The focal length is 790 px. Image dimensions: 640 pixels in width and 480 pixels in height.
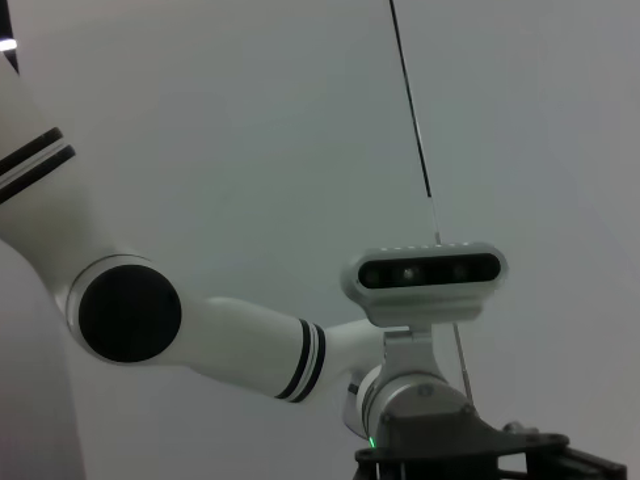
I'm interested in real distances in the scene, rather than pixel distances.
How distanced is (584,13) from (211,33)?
1.196ft

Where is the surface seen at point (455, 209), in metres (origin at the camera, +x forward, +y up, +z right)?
(0.767, 0.030, 0.132)

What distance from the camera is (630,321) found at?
743 millimetres

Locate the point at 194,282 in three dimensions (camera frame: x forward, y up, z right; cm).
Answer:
(78.2, -4.2, -12.3)

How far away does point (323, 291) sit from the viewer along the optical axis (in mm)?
770

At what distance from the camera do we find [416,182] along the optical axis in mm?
772

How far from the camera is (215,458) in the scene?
0.767m

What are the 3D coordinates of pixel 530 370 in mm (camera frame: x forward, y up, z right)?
(747, -123, 199)

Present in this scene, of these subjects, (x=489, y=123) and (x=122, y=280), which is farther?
(x=489, y=123)

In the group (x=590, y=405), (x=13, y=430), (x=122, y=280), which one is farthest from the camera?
(x=13, y=430)

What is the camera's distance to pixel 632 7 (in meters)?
0.766

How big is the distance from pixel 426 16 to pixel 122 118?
319 mm

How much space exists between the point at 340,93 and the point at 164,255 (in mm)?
236

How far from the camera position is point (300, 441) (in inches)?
29.93

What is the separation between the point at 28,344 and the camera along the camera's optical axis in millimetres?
1338

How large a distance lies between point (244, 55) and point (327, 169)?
14.2 centimetres

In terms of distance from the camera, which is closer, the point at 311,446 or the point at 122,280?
the point at 122,280

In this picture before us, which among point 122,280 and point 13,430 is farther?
point 13,430

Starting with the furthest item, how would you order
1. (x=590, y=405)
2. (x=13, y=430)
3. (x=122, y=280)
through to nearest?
(x=13, y=430)
(x=590, y=405)
(x=122, y=280)

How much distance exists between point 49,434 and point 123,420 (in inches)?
23.84

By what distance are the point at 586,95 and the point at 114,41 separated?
0.469 metres

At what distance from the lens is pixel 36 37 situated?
0.821m

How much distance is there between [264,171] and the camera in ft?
2.578
